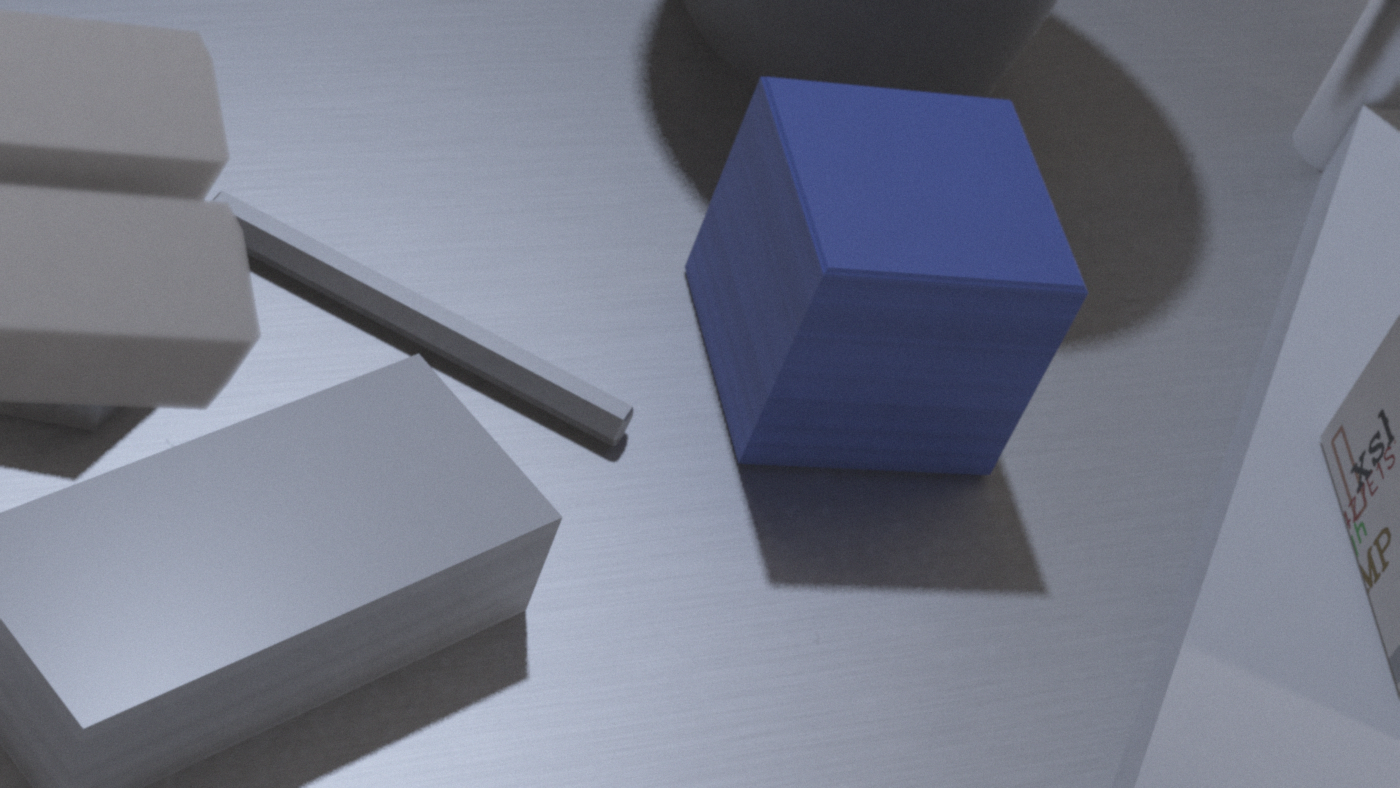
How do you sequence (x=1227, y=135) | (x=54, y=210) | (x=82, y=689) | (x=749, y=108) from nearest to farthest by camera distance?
(x=54, y=210), (x=82, y=689), (x=749, y=108), (x=1227, y=135)

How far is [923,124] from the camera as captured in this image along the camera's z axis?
44.2 cm

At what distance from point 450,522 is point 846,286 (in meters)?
0.069

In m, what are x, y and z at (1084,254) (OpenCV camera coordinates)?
(0.067, -0.024, 0.502)

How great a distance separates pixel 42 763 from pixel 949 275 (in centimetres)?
14.6

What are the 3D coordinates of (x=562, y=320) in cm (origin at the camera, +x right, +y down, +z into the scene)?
(-2.1, -1.1, 45.2)

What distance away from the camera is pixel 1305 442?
1.498 ft

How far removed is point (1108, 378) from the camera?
0.481m

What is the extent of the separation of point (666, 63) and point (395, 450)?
0.133 m

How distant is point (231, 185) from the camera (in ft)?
1.479

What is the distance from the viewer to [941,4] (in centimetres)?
48.3

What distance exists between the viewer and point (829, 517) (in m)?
0.439

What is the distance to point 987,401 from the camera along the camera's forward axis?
44.1 cm

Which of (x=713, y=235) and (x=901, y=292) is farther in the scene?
(x=713, y=235)

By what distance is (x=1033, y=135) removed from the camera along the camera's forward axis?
0.521 m

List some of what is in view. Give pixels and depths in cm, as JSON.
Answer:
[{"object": "cube", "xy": [880, 279], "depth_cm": 41.6}]

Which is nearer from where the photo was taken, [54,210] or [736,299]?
[54,210]

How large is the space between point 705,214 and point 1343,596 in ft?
0.378
